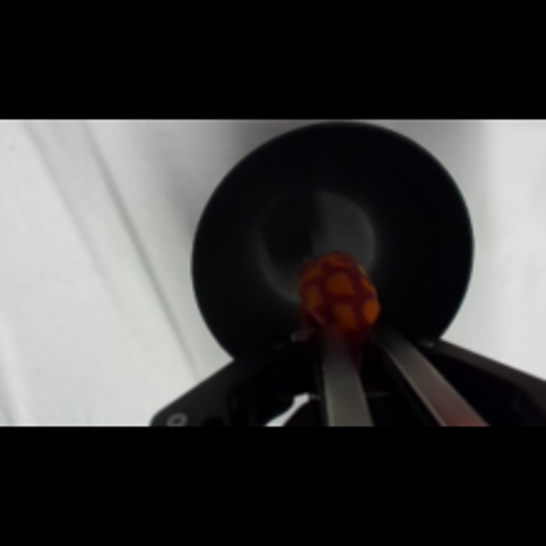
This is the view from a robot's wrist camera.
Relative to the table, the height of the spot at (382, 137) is 60 mm.
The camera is 241 mm above the table.
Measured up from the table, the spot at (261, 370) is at 157 mm.
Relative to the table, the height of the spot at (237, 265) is 16 mm.
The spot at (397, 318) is 35 mm above the table.
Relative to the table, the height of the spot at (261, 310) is 17 mm.
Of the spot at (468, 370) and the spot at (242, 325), the spot at (242, 325) is lower.
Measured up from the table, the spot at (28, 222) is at 0 mm.
